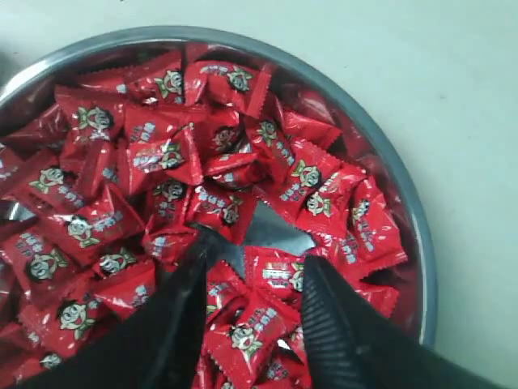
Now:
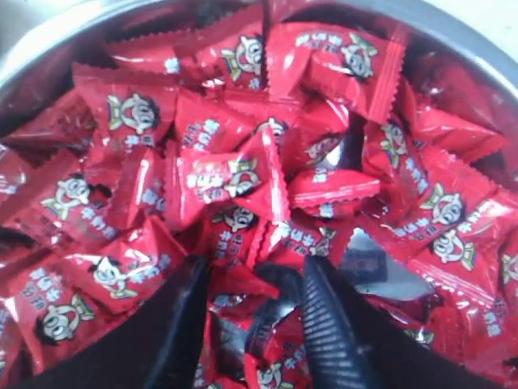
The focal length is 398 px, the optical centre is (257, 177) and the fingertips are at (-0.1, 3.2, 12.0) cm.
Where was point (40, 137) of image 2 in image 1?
[30, 137]
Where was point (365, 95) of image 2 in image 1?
[244, 101]
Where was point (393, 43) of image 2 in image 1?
[263, 72]
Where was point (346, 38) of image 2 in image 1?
[230, 68]
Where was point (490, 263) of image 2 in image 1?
[342, 212]
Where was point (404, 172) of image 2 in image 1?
[275, 150]
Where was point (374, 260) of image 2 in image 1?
[271, 222]
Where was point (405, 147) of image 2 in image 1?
[275, 135]
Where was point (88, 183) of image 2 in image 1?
[63, 170]
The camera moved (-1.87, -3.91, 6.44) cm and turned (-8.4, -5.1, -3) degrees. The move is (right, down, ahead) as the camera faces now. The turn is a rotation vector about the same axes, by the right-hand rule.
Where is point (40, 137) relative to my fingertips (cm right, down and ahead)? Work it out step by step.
Same point in image 1: (30, 137)
Lens distortion: small
Without the rotation = (30, 137) rotated by (8.4, 5.1, 3) degrees = (73, 69)
Parallax in y = 69 - 137 = -68 px
Pixels from centre = 69 - 177 = -108 px
Depth = (focal length * move down - pixels from centre * move ahead) / parallax = (398 * (-3.91) - (-108) * 6.44) / (-68) = (-1556.18 - (-695.52)) / (-68) = -860.66 / (-68) = 12.7 cm
Right of the camera = (x - centre x) * depth / focal length = (40 - 257) * 12.7 / 398 = -6.9 cm
Down from the camera = (y - centre y) * depth / focal length = (137 - 177) * 12.7 / 398 = -1.3 cm
Offset = (right, down, depth) - fingertips = (-6.9, -1.3, 12.7) - (-0.1, 3.2, 12.0) = (-6.8, -4.5, 0.7) cm
Is that point where the fingertips would close? no
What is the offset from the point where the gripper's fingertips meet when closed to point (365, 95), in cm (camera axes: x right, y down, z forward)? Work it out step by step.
Same point in image 1: (244, 101)
Lens distortion: small
Without the rotation = (244, 101) rotated by (8.4, 5.1, 3) degrees = (285, 38)
Parallax in x = 285 - 365 = -80 px
Pixels from centre = 285 - 257 = 28 px
Depth = (focal length * move right - pixels from centre * move ahead) / parallax = (398 * (-1.87) - 28 * 6.44) / (-80) = (-744.26 - 180.32) / (-80) = -924.58 / (-80) = 11.6 cm
Right of the camera = (x - centre x) * depth / focal length = (365 - 257) * 11.6 / 398 = 3.1 cm
Down from the camera = (y - centre y) * depth / focal length = (95 - 177) * 11.6 / 398 = -2.4 cm
Offset = (right, down, depth) - fingertips = (3.1, -2.4, 11.6) - (-0.1, 3.2, 12.0) = (3.2, -5.6, -0.4) cm
Is that point where the fingertips would close? no
